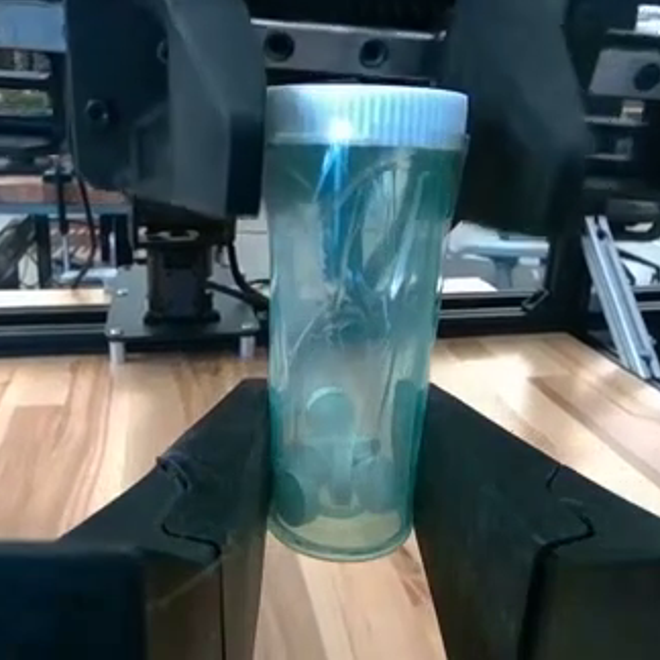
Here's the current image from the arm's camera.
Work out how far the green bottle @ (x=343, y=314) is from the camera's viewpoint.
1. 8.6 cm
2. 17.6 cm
1
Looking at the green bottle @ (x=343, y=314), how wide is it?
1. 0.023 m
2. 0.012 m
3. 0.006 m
1
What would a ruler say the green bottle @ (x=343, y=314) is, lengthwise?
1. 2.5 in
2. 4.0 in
1
